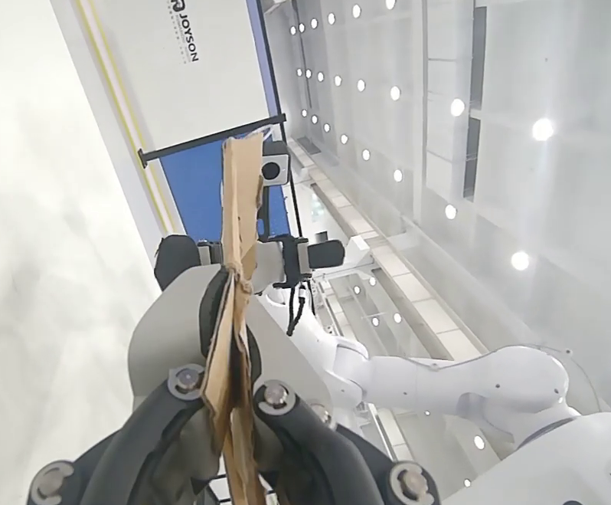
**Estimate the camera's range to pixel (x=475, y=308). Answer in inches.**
About 233.1 inches

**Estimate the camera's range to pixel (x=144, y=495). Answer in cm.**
About 6.1 centimetres

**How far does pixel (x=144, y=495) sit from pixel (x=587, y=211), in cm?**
About 520.6 centimetres

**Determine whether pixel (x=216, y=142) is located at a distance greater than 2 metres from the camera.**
Yes

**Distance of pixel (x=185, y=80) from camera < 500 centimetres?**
Yes

